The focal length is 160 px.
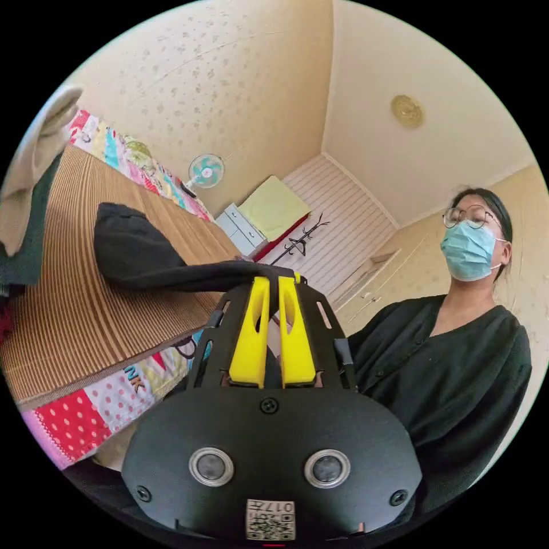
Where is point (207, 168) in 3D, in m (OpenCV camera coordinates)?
(-0.738, -1.178, 1.384)

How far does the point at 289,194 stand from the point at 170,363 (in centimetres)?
283.6

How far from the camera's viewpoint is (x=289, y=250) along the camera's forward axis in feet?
9.057

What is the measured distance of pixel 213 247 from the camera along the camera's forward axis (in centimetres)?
109.3

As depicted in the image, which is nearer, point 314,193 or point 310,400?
point 310,400

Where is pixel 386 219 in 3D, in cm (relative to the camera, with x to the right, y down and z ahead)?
(220.7, -122.7, 272.0)

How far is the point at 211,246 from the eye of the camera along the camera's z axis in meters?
1.089

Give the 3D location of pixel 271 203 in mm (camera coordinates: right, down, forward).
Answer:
(-97, -1299, 2578)

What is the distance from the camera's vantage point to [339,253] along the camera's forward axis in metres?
2.888

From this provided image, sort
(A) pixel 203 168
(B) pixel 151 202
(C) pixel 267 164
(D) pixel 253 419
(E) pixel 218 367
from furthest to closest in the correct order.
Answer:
1. (C) pixel 267 164
2. (A) pixel 203 168
3. (B) pixel 151 202
4. (E) pixel 218 367
5. (D) pixel 253 419

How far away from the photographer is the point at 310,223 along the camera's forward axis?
9.418 ft

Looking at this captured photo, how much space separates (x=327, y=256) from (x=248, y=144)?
2.246 metres

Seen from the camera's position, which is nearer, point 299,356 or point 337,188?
point 299,356

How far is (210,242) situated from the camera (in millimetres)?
1119

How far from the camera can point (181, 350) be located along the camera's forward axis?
358mm

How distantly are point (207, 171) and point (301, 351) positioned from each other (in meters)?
1.932

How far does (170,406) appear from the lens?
0.136 feet

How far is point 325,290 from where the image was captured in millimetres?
2959

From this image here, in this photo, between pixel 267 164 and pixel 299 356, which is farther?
pixel 267 164

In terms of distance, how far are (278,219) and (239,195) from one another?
78.3 centimetres

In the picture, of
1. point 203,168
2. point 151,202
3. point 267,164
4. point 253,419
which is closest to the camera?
point 253,419

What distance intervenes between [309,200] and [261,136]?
4.896ft

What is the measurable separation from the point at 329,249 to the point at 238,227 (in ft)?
5.461
